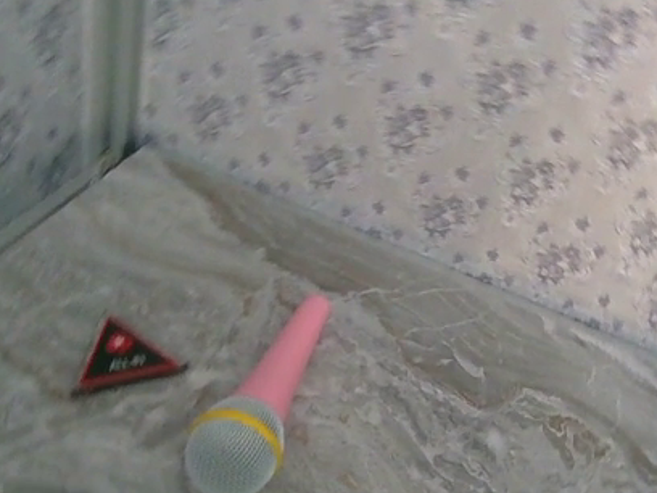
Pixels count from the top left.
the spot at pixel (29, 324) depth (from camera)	417 millimeters
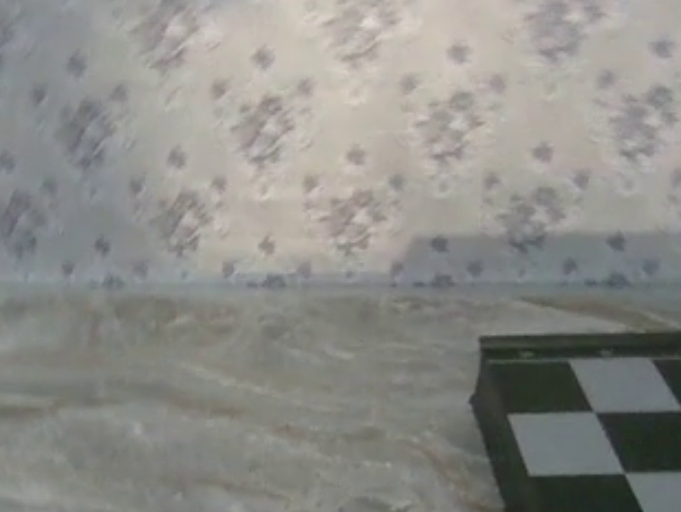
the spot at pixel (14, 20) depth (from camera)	512 millimeters
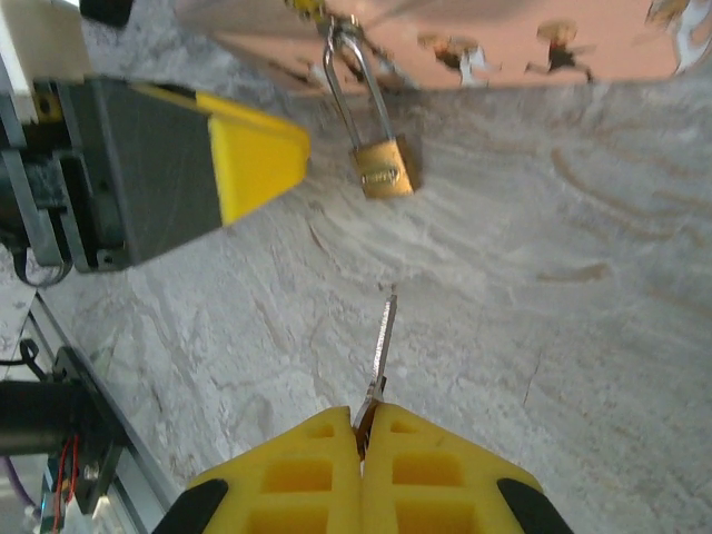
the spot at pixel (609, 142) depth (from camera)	154 millimeters
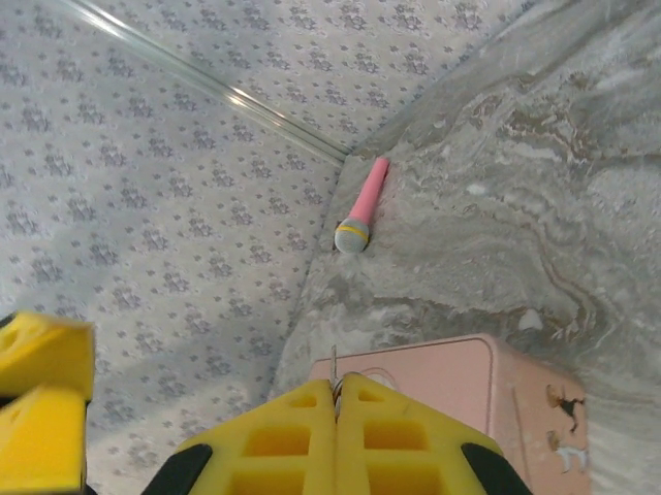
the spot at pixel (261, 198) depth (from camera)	859 millimeters
